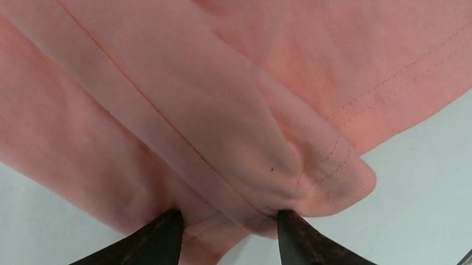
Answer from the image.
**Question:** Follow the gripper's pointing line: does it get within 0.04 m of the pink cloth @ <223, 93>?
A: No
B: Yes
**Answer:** A

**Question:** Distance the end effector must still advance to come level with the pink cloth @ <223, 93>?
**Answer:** 0.009 m

